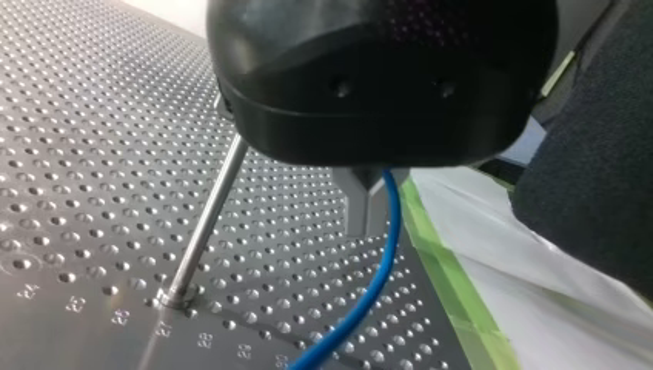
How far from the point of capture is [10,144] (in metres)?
0.290

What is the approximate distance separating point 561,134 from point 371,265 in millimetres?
589

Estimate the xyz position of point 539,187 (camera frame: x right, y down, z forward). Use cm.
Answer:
(35.9, -2.1, 81.0)

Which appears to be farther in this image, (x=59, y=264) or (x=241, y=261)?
(x=241, y=261)

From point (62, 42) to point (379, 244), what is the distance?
38.3cm

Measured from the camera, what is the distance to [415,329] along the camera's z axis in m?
0.318

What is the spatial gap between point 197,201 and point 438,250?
0.238 meters

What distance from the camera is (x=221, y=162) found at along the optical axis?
40.5cm

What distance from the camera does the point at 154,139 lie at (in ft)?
1.263

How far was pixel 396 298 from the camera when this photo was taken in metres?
0.342

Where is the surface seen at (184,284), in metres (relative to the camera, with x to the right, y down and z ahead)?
(-0.075, 0.043, 0.237)

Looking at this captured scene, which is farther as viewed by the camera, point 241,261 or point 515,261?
point 515,261

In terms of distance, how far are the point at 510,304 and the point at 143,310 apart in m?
0.324

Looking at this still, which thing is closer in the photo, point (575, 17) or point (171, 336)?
point (171, 336)

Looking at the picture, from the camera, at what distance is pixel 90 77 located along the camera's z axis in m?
0.434

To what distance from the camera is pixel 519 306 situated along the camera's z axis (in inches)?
17.08

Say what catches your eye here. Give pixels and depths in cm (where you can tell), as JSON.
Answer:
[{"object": "blue cable", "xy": [381, 270]}, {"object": "upright post", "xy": [202, 235], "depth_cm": 22.6}]

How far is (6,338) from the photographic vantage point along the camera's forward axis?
0.182 m
